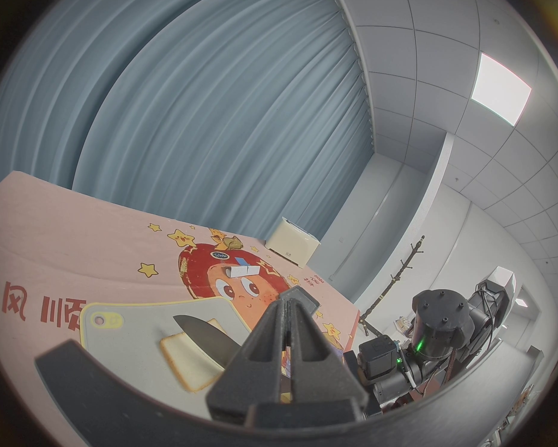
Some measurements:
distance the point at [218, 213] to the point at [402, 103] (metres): 2.559
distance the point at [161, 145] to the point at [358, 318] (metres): 1.279
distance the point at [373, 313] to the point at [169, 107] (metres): 3.399
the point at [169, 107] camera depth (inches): 22.7
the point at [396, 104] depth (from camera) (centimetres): 143.9
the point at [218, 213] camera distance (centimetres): 117.2
